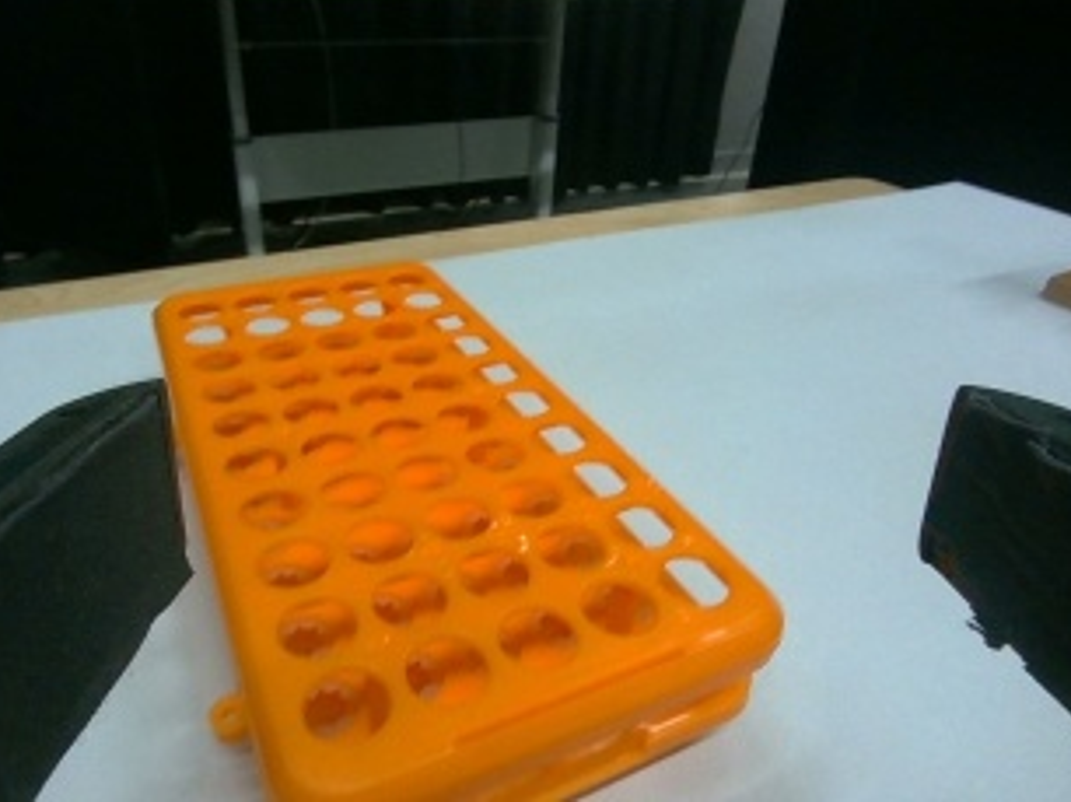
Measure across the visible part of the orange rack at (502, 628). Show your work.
Real size ≈ 12.6 cm
Opposite edges: (215, 567), (676, 502)
Apparent size = sqrt((676 - 215)^2 + (567 - 502)^2) = 466 px
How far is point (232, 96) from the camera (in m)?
1.562
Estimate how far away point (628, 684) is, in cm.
16.7
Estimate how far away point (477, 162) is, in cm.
194.8
